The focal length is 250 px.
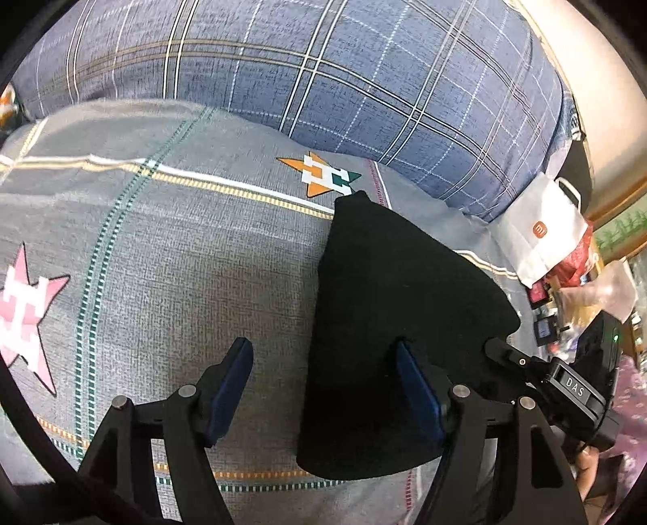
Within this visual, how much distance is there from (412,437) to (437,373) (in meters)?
0.069

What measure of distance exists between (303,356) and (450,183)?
348 mm

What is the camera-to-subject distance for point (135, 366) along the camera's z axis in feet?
0.371

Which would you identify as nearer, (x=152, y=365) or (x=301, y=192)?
(x=152, y=365)

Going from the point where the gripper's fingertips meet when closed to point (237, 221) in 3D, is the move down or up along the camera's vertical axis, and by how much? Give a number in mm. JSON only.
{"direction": "up", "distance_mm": 82}

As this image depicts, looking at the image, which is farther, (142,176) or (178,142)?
(178,142)

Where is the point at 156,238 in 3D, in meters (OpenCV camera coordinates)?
(-0.126, -0.029, 0.158)

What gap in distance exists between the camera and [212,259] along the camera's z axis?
6.73 inches

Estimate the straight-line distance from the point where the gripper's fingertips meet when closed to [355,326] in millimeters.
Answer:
30

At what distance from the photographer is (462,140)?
29.1cm

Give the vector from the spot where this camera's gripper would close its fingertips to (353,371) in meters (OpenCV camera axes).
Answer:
(0.019, 0.022, 0.009)

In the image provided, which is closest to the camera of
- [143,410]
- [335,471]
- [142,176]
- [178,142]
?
[143,410]

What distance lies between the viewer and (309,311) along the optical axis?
0.606 ft

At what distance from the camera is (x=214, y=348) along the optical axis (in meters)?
0.144

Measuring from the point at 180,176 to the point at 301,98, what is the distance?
0.564ft

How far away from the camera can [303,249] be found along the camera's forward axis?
0.690 feet

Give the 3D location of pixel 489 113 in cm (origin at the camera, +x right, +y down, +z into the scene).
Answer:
(26.2, -25.7, 26.0)

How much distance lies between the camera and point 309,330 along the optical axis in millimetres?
177

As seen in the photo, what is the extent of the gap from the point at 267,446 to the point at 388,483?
0.102m

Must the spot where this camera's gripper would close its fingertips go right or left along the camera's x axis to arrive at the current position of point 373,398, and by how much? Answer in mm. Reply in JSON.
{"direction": "right", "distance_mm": 31}

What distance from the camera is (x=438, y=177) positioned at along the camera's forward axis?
336mm

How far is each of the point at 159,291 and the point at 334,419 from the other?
139 millimetres

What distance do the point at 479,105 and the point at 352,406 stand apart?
1.382ft

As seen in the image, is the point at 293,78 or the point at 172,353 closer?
the point at 172,353

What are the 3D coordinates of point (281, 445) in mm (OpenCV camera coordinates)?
(-26, 106, 129)

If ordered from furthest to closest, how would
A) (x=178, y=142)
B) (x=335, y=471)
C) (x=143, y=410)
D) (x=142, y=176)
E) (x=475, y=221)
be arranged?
(x=475, y=221)
(x=178, y=142)
(x=142, y=176)
(x=335, y=471)
(x=143, y=410)

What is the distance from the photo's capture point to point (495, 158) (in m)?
0.311
